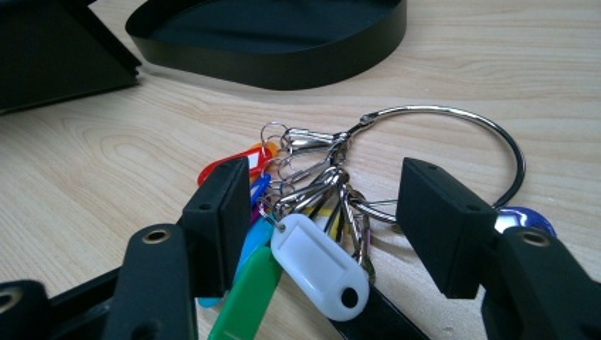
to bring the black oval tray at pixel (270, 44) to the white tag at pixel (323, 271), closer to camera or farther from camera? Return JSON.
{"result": "closer"}

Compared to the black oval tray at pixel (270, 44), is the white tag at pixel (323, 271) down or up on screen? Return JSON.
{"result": "down"}

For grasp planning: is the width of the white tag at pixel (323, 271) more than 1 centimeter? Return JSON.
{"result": true}

